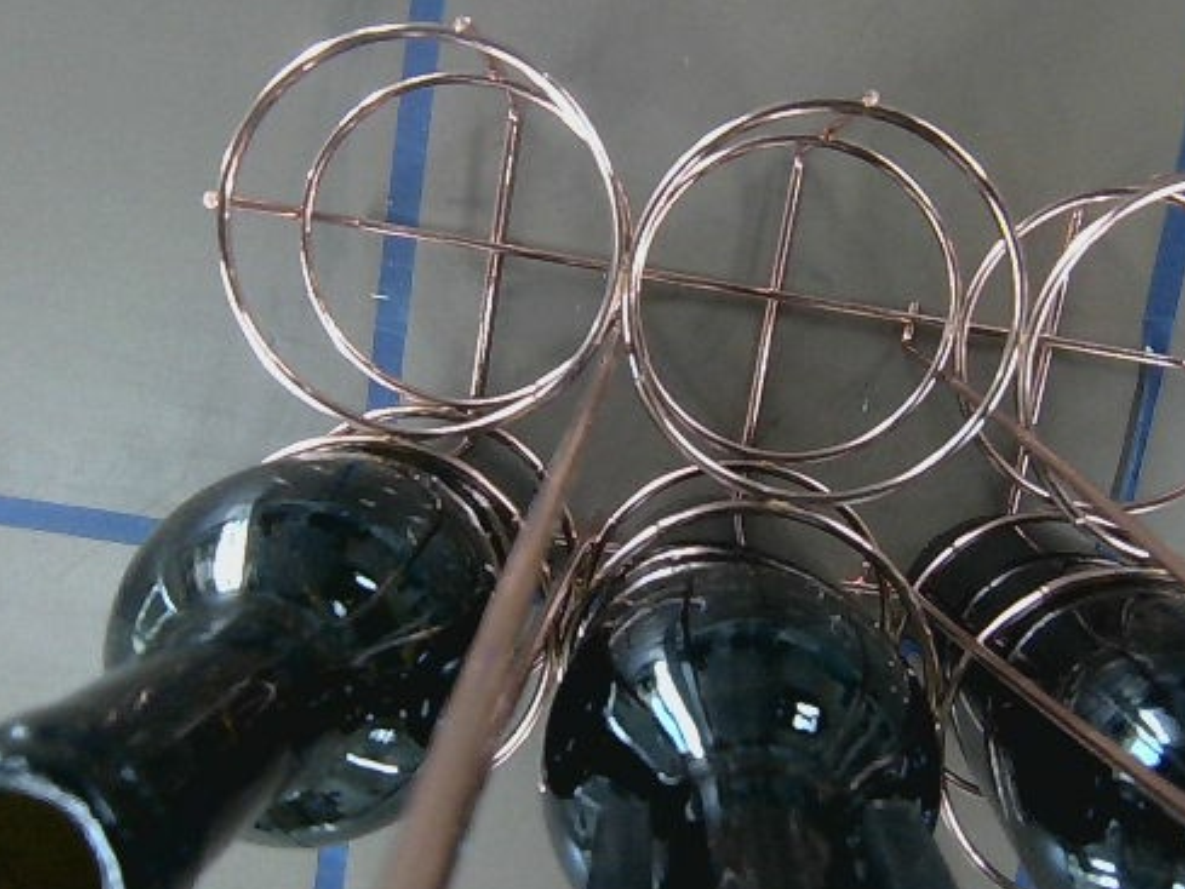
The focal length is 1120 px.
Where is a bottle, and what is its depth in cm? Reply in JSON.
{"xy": [294, 618], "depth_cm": 17.2}
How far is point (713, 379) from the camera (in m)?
0.353
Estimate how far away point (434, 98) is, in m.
0.339
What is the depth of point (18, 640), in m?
0.371
